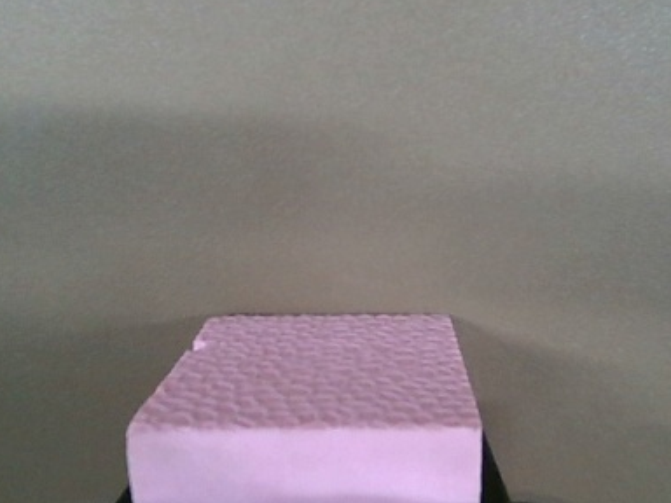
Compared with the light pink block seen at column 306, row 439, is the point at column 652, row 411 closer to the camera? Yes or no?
No.

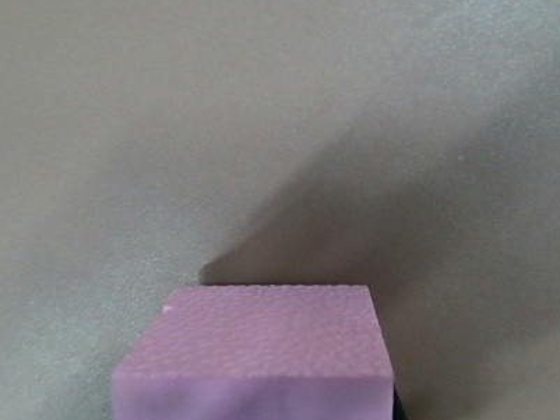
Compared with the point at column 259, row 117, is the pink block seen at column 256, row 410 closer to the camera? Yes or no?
Yes.

